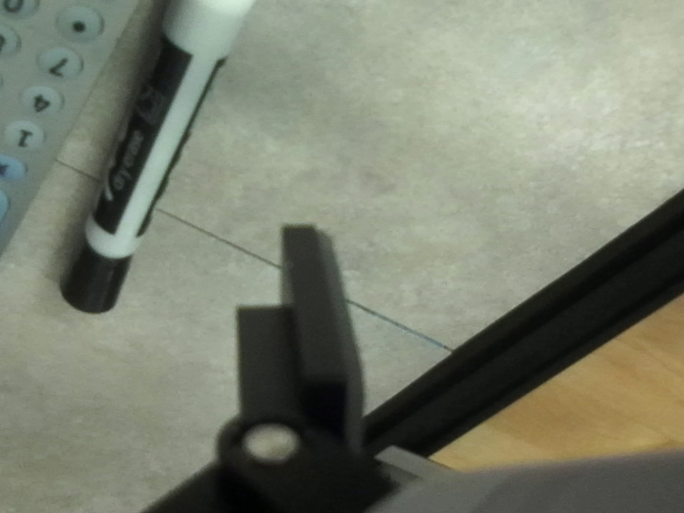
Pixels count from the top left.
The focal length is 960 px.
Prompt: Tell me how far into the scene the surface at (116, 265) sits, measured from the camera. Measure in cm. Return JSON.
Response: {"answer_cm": 27.6}

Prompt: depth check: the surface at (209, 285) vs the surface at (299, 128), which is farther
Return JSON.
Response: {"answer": "surface at (209, 285)"}

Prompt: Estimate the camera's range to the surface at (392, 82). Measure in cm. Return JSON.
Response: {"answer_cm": 26.2}

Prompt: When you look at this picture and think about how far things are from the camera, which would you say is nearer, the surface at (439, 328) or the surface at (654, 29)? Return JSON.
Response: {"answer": "surface at (654, 29)"}

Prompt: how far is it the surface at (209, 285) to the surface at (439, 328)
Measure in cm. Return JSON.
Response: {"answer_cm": 8.6}

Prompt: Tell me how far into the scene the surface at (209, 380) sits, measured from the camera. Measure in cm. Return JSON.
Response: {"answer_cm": 35.1}

